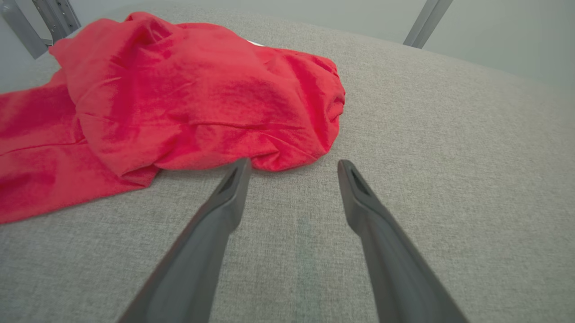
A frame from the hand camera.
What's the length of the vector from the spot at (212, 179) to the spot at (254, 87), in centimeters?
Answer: 6.4
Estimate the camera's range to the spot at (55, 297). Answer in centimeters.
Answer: 9.8
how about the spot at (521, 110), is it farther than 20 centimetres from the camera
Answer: yes
